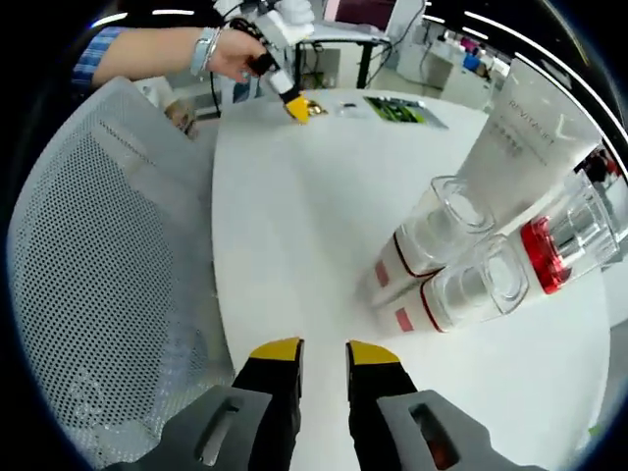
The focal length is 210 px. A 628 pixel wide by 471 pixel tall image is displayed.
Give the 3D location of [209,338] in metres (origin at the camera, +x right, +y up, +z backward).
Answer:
(-0.099, -0.078, -0.142)

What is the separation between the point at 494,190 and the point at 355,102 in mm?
355

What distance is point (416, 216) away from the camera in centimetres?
8.6

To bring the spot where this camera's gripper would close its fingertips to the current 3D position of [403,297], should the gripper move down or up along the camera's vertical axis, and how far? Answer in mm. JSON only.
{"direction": "up", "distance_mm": 25}

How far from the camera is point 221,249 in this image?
179 millimetres

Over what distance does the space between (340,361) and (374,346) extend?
6.6 cm

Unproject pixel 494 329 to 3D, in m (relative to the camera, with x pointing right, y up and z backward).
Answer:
(0.185, -0.093, -0.160)

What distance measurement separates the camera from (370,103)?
337mm

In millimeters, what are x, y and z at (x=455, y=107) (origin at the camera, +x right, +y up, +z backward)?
(384, 413, -428)

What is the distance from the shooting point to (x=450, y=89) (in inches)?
69.27

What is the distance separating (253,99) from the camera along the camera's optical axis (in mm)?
327

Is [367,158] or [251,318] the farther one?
[367,158]

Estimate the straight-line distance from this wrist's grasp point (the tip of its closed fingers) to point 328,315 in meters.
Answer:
0.035

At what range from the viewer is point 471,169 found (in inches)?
3.71

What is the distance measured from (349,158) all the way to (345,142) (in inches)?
1.40

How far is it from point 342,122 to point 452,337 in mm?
327

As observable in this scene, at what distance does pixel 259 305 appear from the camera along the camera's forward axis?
0.160m

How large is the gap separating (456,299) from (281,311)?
130 mm

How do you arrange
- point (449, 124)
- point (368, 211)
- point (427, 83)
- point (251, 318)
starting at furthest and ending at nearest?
point (427, 83), point (449, 124), point (368, 211), point (251, 318)

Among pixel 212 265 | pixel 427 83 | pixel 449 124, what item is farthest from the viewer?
pixel 427 83

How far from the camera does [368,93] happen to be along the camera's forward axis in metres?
0.366

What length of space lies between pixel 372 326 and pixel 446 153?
0.995 feet

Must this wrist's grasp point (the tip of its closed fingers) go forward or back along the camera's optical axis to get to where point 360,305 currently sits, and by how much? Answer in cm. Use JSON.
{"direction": "forward", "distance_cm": 4.0}

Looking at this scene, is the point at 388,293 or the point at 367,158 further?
the point at 367,158

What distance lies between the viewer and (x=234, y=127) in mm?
275

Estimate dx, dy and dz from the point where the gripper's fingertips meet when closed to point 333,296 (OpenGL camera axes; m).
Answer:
(-0.006, 0.013, -0.041)

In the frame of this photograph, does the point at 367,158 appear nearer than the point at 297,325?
No
